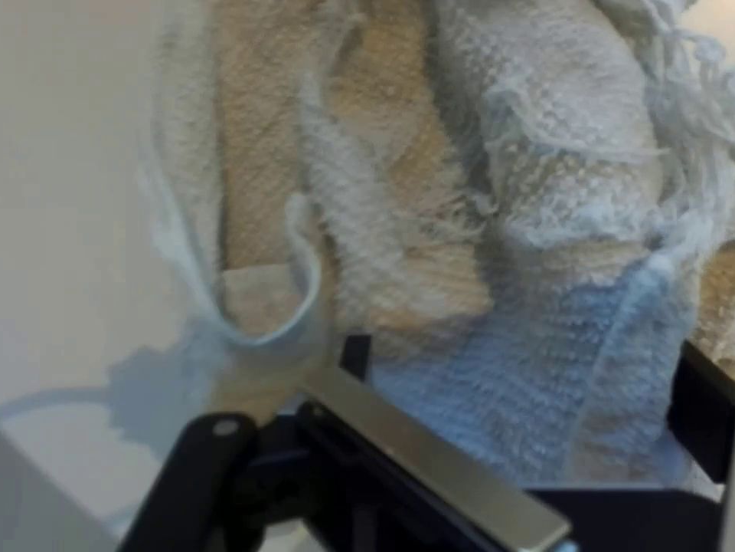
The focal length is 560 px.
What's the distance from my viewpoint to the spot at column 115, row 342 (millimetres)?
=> 257 millimetres.
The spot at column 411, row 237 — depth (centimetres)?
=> 16.8 centimetres.
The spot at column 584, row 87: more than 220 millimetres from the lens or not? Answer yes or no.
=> No.
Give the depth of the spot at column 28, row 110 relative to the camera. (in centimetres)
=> 24.9 centimetres.
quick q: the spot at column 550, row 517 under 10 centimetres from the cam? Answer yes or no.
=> Yes.
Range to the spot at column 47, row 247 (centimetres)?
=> 25.9 centimetres.
